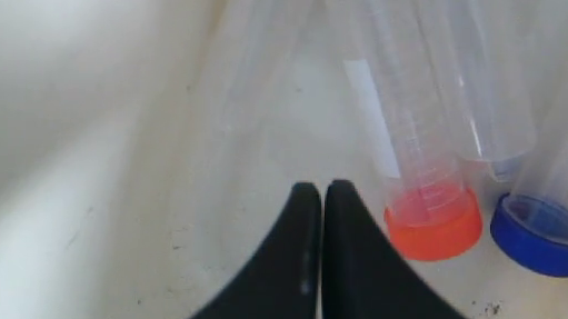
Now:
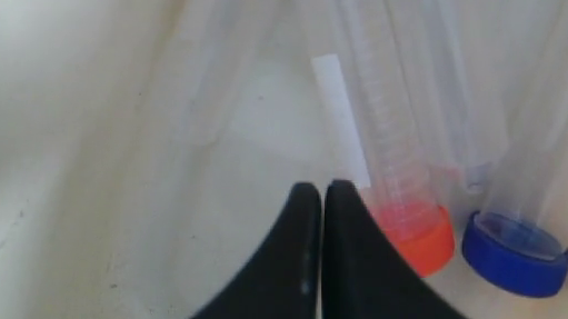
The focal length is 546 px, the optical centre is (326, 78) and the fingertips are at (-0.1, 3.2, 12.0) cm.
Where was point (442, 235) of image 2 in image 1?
[470, 219]
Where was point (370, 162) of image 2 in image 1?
[400, 156]
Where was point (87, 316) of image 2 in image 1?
[154, 274]
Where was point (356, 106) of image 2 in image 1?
[386, 106]
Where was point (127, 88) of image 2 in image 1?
[176, 84]
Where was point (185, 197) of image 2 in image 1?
[232, 176]
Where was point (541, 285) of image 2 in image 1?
[564, 266]
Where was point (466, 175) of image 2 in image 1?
[492, 166]
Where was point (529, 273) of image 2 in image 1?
[553, 256]
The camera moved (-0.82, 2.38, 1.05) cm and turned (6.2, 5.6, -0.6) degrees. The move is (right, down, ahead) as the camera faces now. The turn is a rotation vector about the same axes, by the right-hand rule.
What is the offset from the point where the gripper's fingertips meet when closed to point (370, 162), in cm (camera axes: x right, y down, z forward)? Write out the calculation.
Match in image 1: (400, 156)
Lens distortion: small
With the camera's turn undone = (400, 156) rotated by (-6.2, -5.6, 0.6) degrees = (346, 217)
Parallax in y = 217 - 162 = 55 px
Pixels from centre = 217 - 78 = 139 px
Depth = (focal length × move down - pixels from centre × move ahead) / parallax = (546 × 2.38 - 139 × 1.05) / 55 = (1299.48 - 145.95) / 55 = 1153.53 / 55 = 21.0 cm
Right of the camera = (x - centre x) × depth / focal length = (370 - 326) × 21.0 / 546 = 1.7 cm
Down from the camera = (y - centre y) × depth / focal length = (162 - 78) × 21.0 / 546 = 3.2 cm
Offset = (right, down, depth) - fingertips = (1.7, 3.2, 21.0) - (-0.1, 3.2, 12.0) = (1.8, 0.0, 9.0) cm
If I closed now, would that point be between the fingertips? no
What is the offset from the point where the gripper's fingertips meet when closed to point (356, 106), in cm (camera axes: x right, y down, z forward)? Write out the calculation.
Match in image 1: (386, 106)
Lens distortion: small
With the camera's turn undone = (386, 106) rotated by (-6.2, -5.6, 0.6) degrees = (332, 166)
Parallax in y = 166 - 106 = 60 px
Pixels from centre = 166 - 78 = 88 px
Depth = (focal length × move down - pixels from centre × move ahead) / parallax = (546 × 2.38 - 88 × 1.05) / 60 = (1299.48 - 92.4) / 60 = 1207.08 / 60 = 20.1 cm
Right of the camera = (x - centre x) × depth / focal length = (356 - 326) × 20.1 / 546 = 1.1 cm
Down from the camera = (y - centre y) × depth / focal length = (106 - 78) × 20.1 / 546 = 1.0 cm
Offset = (right, down, depth) - fingertips = (1.1, 1.0, 20.1) - (-0.1, 3.2, 12.0) = (1.2, -2.2, 8.1) cm
If I closed now, would that point be between the fingertips? no
